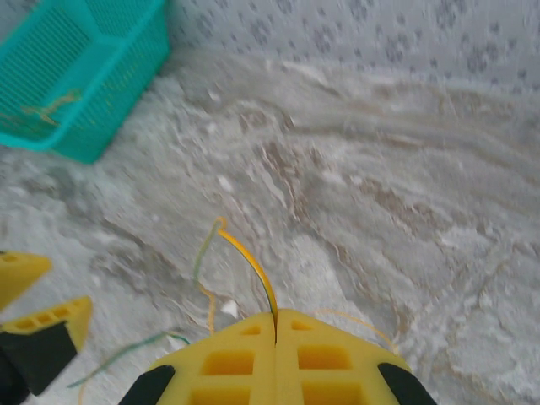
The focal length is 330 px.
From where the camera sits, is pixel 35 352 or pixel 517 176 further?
pixel 517 176

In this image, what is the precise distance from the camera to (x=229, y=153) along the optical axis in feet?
1.664

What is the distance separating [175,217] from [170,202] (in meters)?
0.028

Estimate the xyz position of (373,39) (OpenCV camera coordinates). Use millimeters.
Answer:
(155, -249, 497)

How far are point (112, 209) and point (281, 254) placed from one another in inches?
10.79

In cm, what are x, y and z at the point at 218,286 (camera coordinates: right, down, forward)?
(-6.6, 10.6, 41.8)

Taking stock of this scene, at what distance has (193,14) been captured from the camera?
0.592m

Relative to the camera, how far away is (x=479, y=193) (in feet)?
1.337

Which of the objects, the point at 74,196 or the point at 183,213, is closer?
the point at 183,213

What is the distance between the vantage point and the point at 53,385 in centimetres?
40.2

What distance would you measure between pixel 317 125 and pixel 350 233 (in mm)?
180

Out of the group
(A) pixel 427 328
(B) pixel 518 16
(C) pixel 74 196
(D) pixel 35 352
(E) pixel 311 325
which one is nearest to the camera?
(E) pixel 311 325

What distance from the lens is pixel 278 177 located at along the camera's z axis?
0.472 meters

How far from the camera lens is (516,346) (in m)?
0.332

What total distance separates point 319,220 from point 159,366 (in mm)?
377

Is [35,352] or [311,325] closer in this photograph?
[311,325]

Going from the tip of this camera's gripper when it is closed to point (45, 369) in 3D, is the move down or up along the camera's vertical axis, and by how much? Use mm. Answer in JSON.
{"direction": "down", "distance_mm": 82}

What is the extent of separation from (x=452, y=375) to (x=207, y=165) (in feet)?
1.329

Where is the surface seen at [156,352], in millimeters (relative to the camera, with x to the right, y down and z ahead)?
(-139, 181, 396)

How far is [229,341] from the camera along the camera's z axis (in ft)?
0.239

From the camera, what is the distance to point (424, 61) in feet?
1.622

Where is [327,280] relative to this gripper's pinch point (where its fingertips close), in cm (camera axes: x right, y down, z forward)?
(6.7, 5.8, 30.3)

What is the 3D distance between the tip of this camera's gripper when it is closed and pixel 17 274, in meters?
0.299

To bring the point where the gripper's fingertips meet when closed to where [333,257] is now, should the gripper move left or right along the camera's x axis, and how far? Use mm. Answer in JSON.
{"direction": "right", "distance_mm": 76}

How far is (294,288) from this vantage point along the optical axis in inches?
15.72

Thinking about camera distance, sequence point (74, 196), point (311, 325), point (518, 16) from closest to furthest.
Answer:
point (311, 325) < point (518, 16) < point (74, 196)

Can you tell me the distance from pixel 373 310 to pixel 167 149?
389 mm
